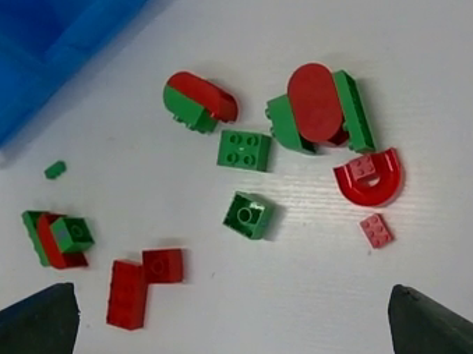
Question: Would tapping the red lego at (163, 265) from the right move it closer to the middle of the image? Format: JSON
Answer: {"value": "no"}

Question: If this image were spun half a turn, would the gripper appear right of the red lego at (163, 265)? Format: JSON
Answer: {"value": "no"}

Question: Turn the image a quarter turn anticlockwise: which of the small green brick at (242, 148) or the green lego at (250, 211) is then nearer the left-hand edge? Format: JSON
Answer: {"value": "the small green brick"}

